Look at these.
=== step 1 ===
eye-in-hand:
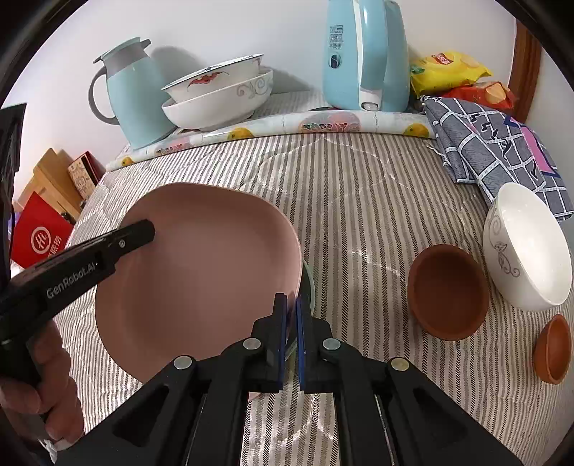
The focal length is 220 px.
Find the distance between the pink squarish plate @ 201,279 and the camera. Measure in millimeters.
Depth: 163 millimetres.
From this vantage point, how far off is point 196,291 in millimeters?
Roughly 161 millimetres.
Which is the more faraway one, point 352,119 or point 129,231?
Point 352,119, it's more distant.
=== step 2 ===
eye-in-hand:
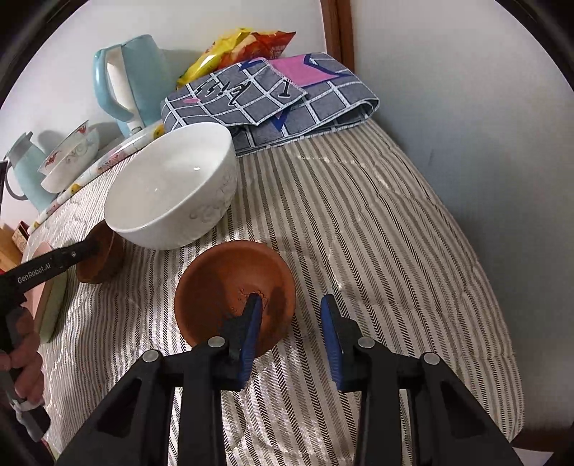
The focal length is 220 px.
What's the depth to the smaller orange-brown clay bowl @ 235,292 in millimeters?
Somewhere near 137 millimetres.
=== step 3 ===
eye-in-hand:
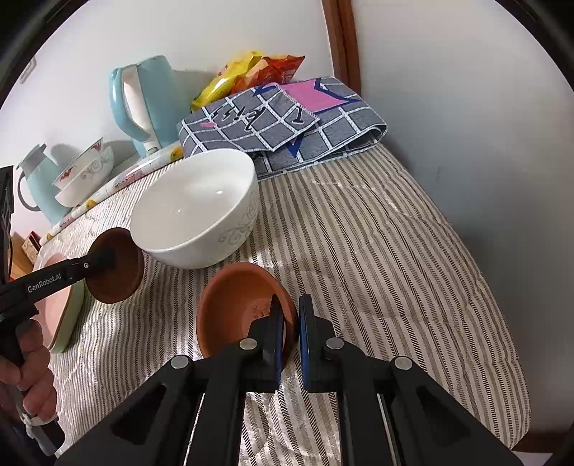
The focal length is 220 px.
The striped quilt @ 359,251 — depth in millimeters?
The striped quilt @ 359,251 sits about 176 millimetres away.
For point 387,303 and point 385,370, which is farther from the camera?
Point 387,303, I'd say.
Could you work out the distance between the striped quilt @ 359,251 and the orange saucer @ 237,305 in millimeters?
Roughly 105 millimetres in a straight line.
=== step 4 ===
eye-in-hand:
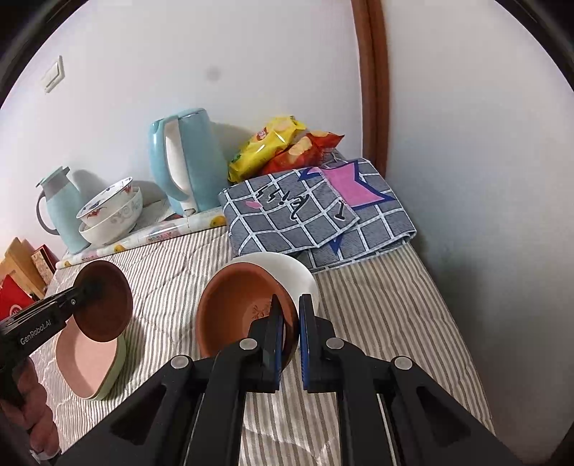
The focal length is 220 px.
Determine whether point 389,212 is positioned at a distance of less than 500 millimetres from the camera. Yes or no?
yes
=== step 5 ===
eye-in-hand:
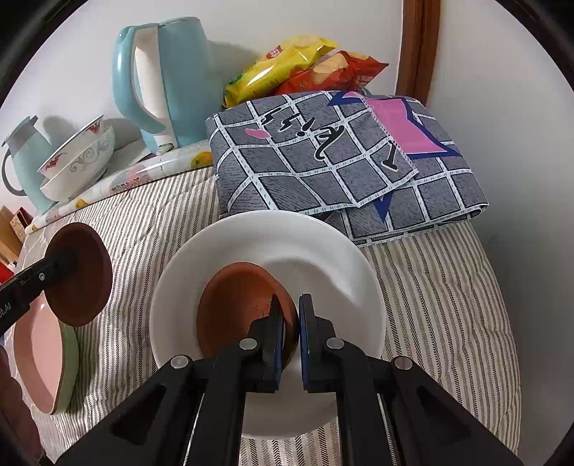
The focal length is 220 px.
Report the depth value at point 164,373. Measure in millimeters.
Roughly 56 millimetres.
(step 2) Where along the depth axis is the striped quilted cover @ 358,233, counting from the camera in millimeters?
It's roughly 160 millimetres from the lens.
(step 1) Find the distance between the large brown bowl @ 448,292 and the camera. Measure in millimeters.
136 millimetres from the camera.
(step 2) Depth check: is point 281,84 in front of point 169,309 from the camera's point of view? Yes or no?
no
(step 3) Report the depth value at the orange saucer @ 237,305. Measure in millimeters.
134 millimetres from the camera.
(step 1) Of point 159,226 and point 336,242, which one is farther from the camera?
Point 336,242 is the farther one.
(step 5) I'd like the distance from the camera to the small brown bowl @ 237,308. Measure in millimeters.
Close to 121 millimetres.
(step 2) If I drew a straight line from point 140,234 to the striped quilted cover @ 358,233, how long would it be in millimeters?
153 millimetres or so.
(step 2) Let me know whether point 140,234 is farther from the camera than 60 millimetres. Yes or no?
yes
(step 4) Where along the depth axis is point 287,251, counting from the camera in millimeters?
Point 287,251 sits about 273 millimetres away.
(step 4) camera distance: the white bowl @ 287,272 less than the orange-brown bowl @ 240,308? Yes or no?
no
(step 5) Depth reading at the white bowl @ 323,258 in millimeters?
It's roughly 129 millimetres from the lens.
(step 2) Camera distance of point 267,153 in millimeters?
Roughly 220 millimetres from the viewpoint.
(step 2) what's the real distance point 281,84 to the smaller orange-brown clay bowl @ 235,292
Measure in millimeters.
254 millimetres or so.
